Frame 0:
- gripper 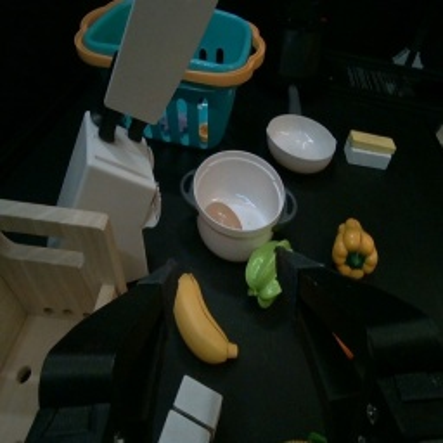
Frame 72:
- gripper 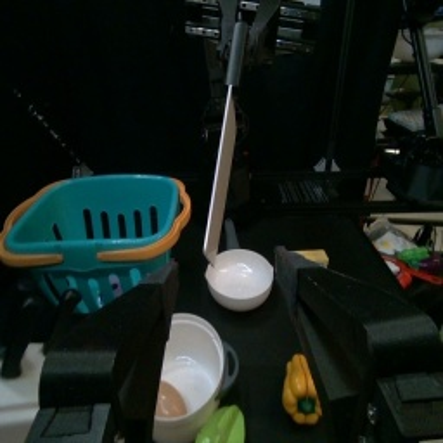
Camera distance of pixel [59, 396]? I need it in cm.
6.8 cm
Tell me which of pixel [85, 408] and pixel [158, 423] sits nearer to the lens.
Pixel [85, 408]
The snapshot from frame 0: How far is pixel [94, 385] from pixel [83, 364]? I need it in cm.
0.5 cm
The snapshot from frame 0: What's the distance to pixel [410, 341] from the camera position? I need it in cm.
7.2 cm
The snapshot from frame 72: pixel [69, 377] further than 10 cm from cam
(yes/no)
No
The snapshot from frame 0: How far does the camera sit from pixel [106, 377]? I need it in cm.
6.9 cm
